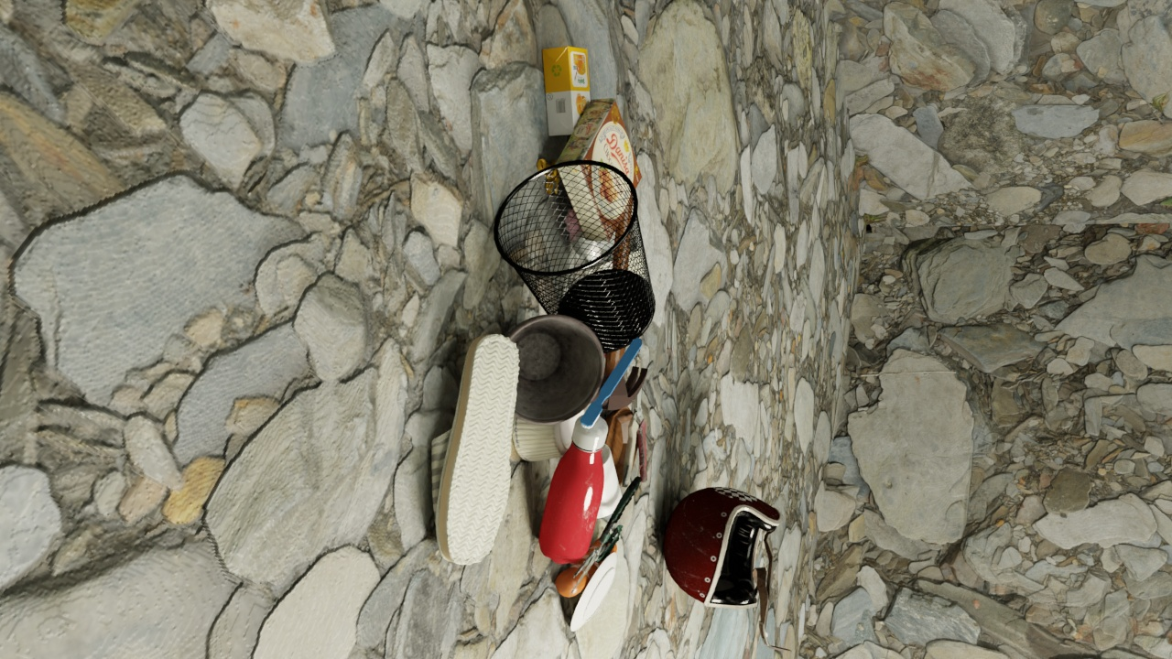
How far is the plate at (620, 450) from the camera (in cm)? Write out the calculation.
Endpoints: (621, 409), (621, 484)
Physical size ~ 12.5 cm
Apparent size = 484 - 409 = 75 px
Focal length ~ 840 px
Depth = focal length * physical size / apparent size = 840 * 12.5 / 75 = 140.0 cm
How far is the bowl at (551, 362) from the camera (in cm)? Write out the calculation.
Endpoints: (557, 315), (557, 422)
Physical size ~ 13.8 cm
Apparent size = 422 - 315 = 107 px
Depth = focal length * physical size / apparent size = 840 * 13.8 / 107 = 108.3 cm
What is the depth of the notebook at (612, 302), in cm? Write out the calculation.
Endpoints: (572, 316), (643, 254)
Physical size ~ 15.5 cm
Apparent size = sqrt((643 - 572)**2 + (316 - 254)**2) = 94 px
Depth = focal length * physical size / apparent size = 840 * 15.5 / 94 = 138.5 cm
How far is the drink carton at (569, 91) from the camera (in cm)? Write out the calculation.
Endpoints: (564, 46), (570, 134)
Physical size ~ 12.4 cm
Apparent size = sqrt((570 - 564)**2 + (134 - 46)**2) = 88 px
Depth = focal length * physical size / apparent size = 840 * 12.4 / 88 = 118.4 cm
